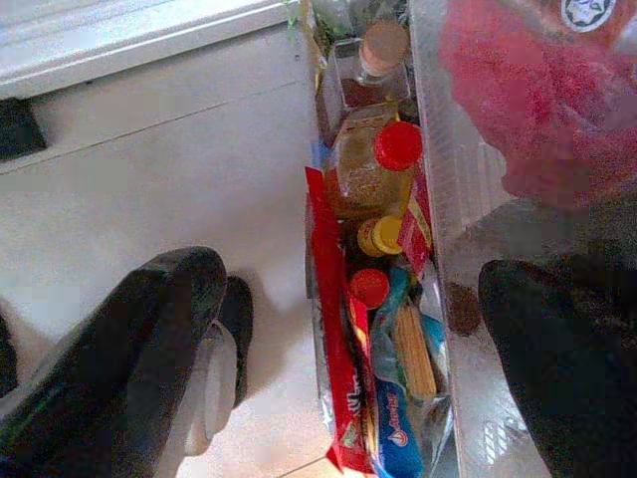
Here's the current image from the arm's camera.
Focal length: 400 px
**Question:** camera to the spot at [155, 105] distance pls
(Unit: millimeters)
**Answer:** 619

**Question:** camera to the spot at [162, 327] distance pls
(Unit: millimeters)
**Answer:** 69

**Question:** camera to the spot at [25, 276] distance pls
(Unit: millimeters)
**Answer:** 595

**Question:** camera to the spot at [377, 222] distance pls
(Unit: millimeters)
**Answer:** 307

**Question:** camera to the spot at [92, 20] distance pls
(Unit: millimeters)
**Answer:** 529

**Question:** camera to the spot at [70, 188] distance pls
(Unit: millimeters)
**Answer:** 604

